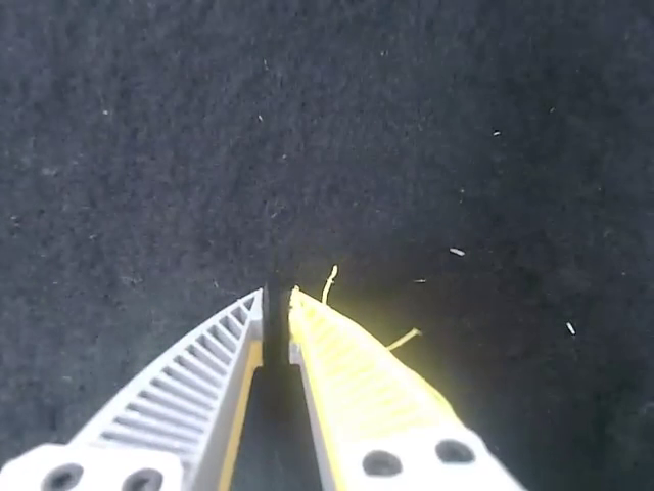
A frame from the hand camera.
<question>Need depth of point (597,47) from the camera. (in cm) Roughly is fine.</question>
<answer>13 cm from the camera.</answer>
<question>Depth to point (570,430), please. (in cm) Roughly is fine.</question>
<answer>Looks like 13 cm.</answer>
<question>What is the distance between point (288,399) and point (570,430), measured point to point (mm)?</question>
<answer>The distance is about 79 mm.</answer>
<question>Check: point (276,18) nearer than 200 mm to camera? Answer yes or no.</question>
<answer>Yes</answer>
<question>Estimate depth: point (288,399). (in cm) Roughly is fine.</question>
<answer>The depth is 13 cm.</answer>
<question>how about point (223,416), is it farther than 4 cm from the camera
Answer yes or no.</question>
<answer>Yes</answer>
